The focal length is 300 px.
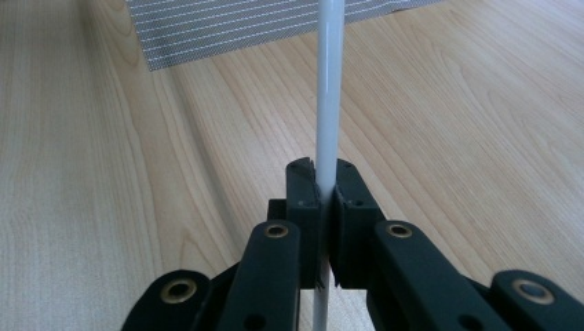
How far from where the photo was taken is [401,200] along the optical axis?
0.169m

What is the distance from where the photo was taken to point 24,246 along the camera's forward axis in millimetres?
143

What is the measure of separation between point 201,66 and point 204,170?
91 mm

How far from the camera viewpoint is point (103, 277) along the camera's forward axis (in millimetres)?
137

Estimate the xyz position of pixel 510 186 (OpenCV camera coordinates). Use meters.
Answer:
(0.132, 0.013, 0.179)

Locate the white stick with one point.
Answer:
(327, 104)

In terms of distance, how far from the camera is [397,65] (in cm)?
23.6

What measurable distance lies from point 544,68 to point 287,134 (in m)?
0.229

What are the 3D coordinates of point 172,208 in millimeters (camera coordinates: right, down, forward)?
(-63, 23, 158)

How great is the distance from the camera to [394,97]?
0.215 m

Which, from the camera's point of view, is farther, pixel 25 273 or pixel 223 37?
pixel 223 37

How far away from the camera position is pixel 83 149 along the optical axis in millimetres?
175

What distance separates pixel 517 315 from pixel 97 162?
0.636 feet

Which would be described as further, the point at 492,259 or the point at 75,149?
the point at 75,149

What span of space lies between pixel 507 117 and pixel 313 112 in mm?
139

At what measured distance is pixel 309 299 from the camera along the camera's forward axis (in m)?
0.127

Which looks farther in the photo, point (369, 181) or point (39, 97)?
point (39, 97)

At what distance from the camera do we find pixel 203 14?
257 mm
